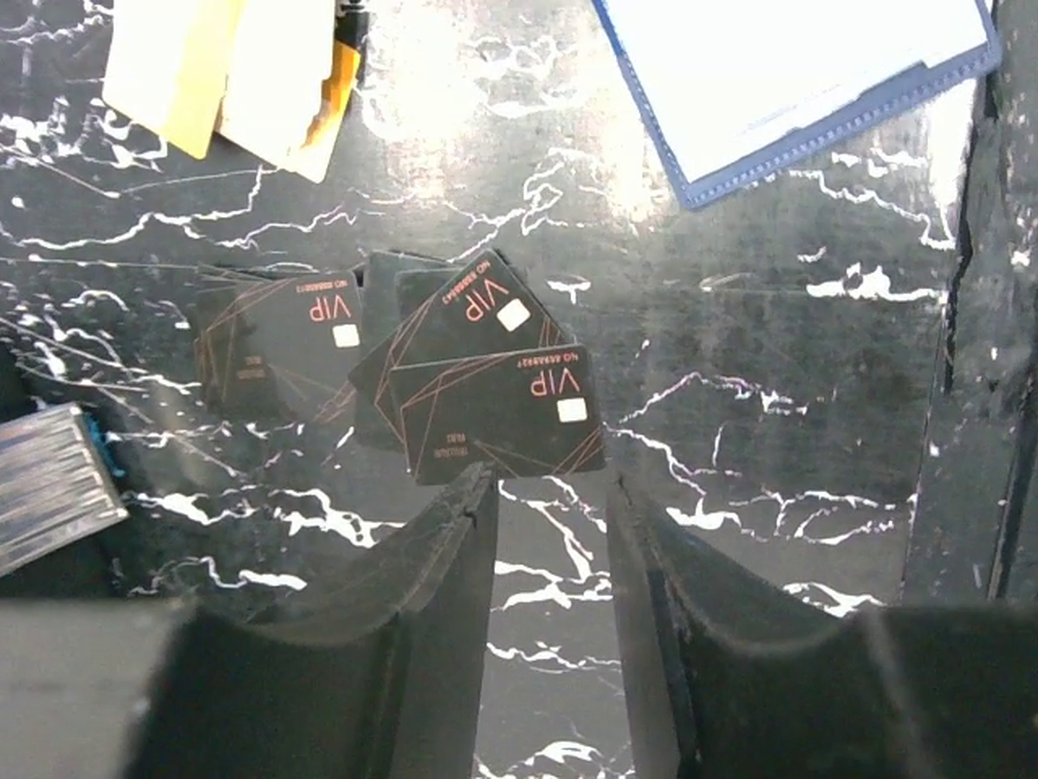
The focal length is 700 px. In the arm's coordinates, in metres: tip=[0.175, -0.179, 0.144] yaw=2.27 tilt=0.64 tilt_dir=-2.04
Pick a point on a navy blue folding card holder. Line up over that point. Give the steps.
Navy blue folding card holder: at (922, 81)
Going straight down, the gripper lands at: (648, 348)
Offset right in the picture ~ 0.084 m
Offset up in the picture ~ 0.092 m
Picture right, in the arm's axes = (cos(yaw), sin(yaw)) = (cos(2.27), sin(2.27)) = (-0.644, 0.765)
Picture up, in the arm's axes = (-sin(yaw), cos(yaw)) = (-0.765, -0.644)
Move = offset right * picture right + offset up * picture up = 0.084 * (-0.644, 0.765) + 0.092 * (-0.765, -0.644) = (-0.124, 0.005) m
Target = tip + move = (0.175, -0.179) + (-0.124, 0.005) = (0.051, -0.174) m
Length of the move = sqrt((-0.124)**2 + 0.005**2) = 0.124 m
Already lined up (within 0.02 m)? 0.124 >= 0.02, so no
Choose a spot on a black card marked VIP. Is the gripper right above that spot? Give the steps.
Black card marked VIP: at (501, 409)
Going straight down, the gripper lands at: (648, 348)
Offset right in the picture ~ -0.060 m
Offset up in the picture ~ -0.029 m
Picture right, in the arm's axes = (cos(yaw), sin(yaw)) = (cos(2.27), sin(2.27)) = (-0.644, 0.765)
Picture up, in the arm's axes = (-sin(yaw), cos(yaw)) = (-0.765, -0.644)
Move = offset right * picture right + offset up * picture up = -0.060 * (-0.644, 0.765) + (-0.029) * (-0.765, -0.644) = (0.061, -0.027) m
Target = tip + move = (0.175, -0.179) + (0.061, -0.027) = (0.236, -0.206) m
Length of the move = sqrt(0.061**2 + (-0.027)**2) = 0.067 m
Lined up (within 0.02 m)? 0.067 >= 0.02, so no
